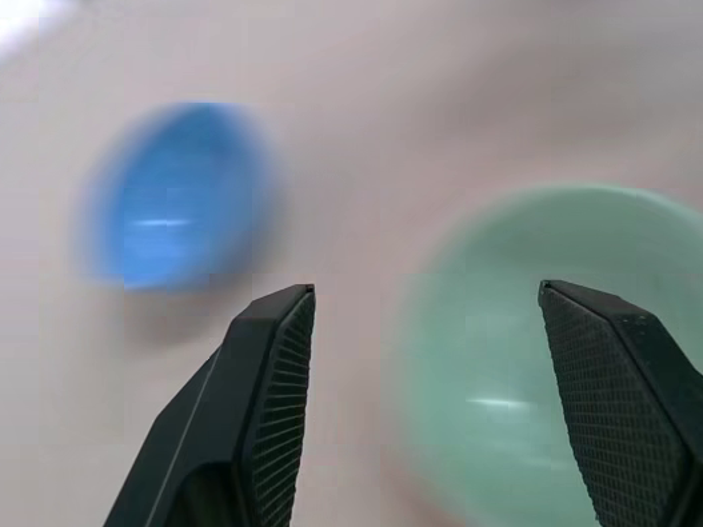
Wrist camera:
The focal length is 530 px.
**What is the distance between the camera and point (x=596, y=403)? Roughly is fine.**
about 8 centimetres

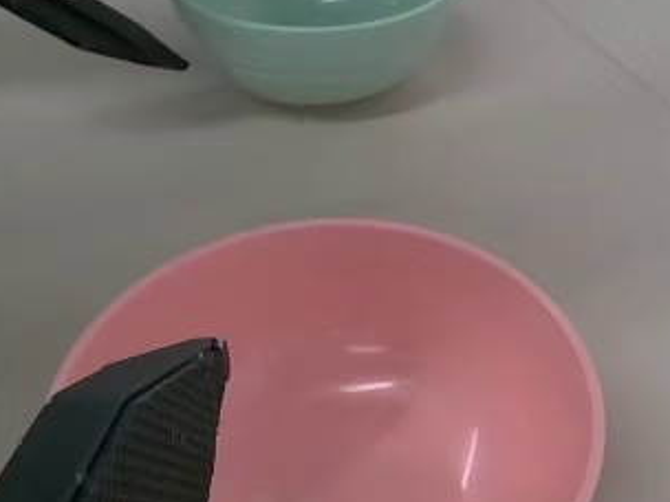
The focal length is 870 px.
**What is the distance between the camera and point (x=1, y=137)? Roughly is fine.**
about 39 centimetres

